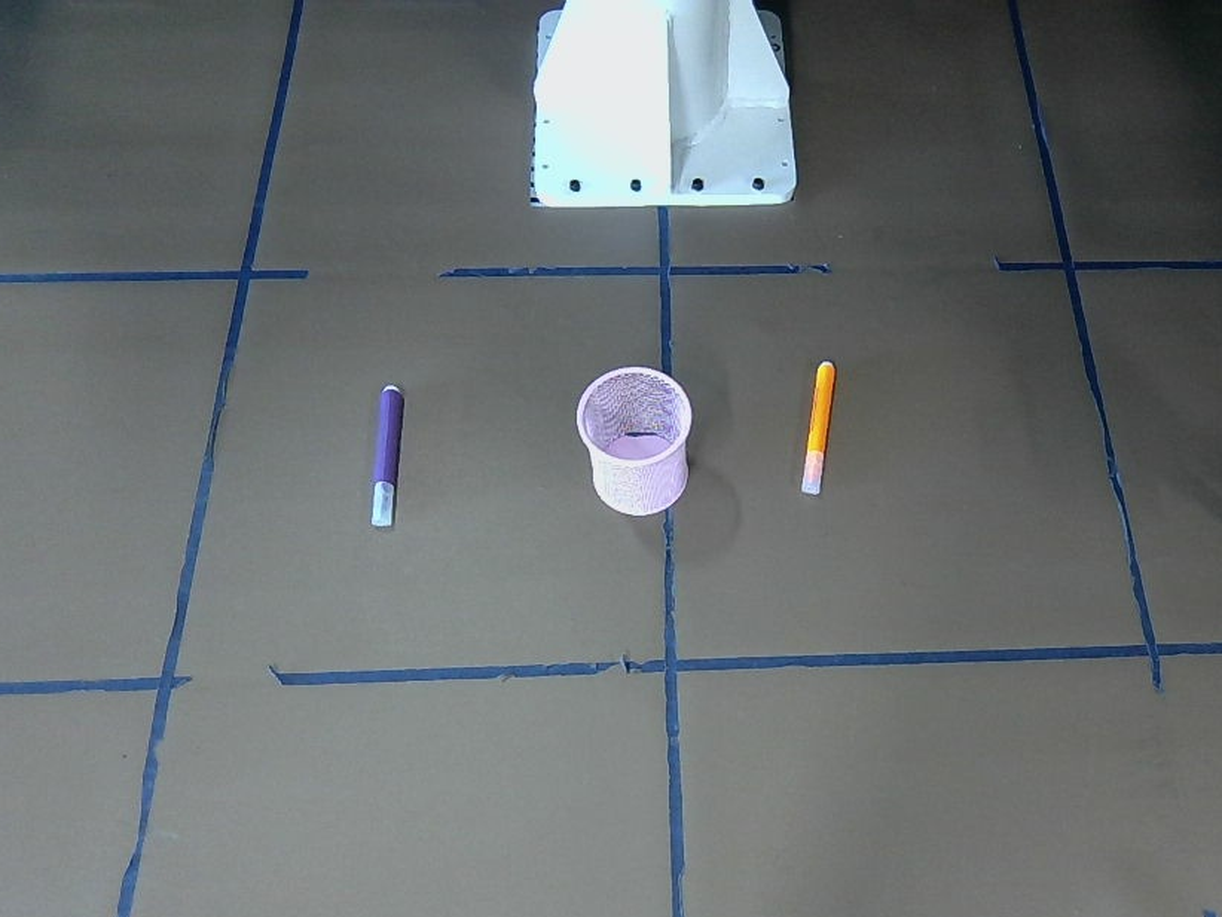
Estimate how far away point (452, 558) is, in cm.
86.6
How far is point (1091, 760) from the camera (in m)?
0.82
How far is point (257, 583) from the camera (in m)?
0.85
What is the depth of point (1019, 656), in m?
0.85
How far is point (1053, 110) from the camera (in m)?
1.11
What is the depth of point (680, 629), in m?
0.85
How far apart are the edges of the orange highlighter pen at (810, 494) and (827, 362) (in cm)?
13.1
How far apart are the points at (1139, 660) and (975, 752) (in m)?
0.16
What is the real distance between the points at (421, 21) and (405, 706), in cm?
76.7
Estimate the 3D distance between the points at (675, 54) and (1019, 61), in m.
0.43
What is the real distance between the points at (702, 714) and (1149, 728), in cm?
36.4
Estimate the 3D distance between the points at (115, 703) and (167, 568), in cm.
11.5
